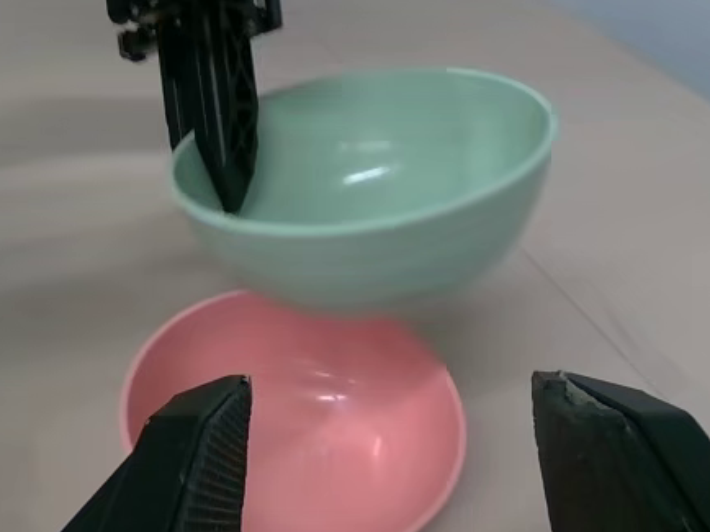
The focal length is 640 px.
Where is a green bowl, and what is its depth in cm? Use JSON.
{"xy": [398, 180], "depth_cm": 28.1}
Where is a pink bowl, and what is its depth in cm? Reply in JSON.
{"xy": [359, 421], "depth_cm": 29.6}
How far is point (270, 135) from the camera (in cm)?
27.1
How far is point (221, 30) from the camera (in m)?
0.22
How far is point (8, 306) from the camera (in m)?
0.34
